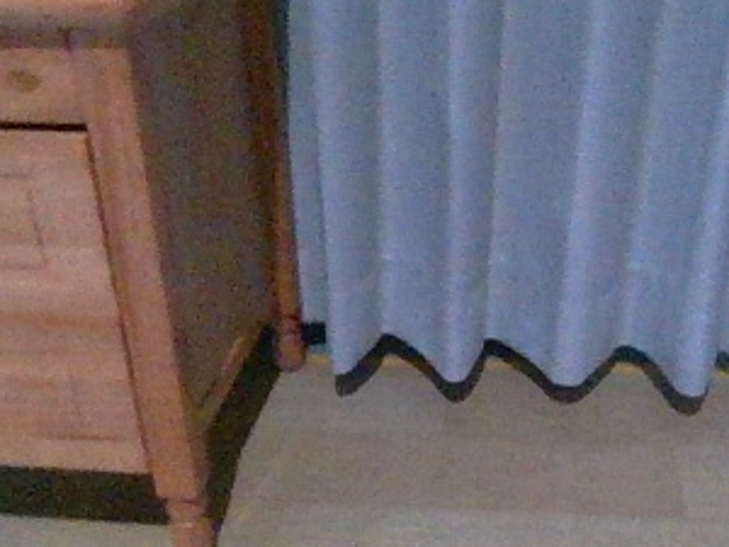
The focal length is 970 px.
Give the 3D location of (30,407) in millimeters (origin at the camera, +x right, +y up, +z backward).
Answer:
(-267, -109, -796)

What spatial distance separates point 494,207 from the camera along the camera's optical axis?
97.3cm

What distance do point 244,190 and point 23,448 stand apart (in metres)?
0.296

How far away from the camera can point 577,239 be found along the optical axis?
905mm

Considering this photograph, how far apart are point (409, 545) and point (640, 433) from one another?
0.322 meters

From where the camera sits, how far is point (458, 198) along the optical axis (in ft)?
3.139

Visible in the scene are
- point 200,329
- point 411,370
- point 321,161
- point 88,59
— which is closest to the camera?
point 88,59

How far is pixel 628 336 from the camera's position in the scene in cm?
96.1

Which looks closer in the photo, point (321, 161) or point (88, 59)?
point (88, 59)

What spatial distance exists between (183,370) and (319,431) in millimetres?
350

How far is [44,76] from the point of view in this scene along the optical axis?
68.0 cm

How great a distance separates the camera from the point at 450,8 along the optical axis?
0.878 metres

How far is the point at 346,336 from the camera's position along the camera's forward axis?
41.58 inches

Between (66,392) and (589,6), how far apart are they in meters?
0.540

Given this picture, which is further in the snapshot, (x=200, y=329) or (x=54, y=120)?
(x=200, y=329)

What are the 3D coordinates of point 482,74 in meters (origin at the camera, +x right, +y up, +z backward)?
(0.109, 0.179, -0.900)

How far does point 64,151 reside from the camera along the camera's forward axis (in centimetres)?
70.0

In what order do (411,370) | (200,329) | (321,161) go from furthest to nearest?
(411,370), (321,161), (200,329)

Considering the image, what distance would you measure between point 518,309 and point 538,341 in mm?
39

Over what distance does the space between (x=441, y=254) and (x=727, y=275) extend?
28.5 centimetres

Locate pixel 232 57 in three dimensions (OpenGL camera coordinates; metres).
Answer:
(-0.112, 0.183, -0.872)

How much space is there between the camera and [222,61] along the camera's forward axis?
2.768 ft

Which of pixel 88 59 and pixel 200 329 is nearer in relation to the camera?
pixel 88 59
